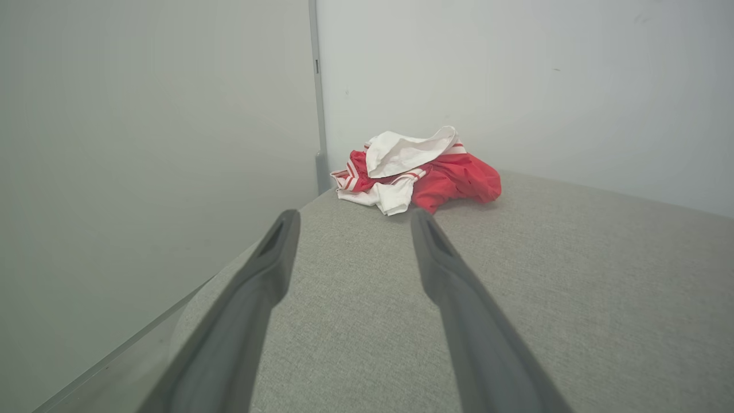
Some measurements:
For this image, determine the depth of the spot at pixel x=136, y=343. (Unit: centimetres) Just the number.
56.4
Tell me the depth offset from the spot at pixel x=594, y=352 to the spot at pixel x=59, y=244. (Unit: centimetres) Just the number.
22.3
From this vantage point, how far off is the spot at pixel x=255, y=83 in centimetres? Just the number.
66.1
